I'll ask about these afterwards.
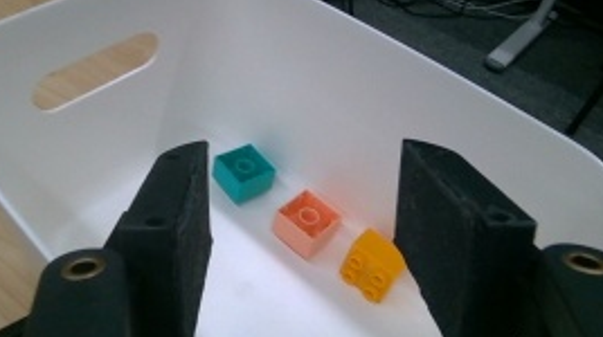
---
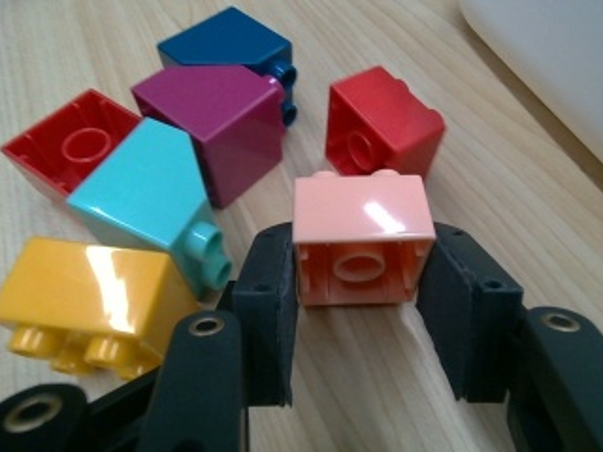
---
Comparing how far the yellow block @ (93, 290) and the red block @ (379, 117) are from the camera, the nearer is the yellow block.
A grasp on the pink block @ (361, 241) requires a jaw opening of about 2.7 centimetres.
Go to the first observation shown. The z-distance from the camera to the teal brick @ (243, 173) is 33.0 centimetres.
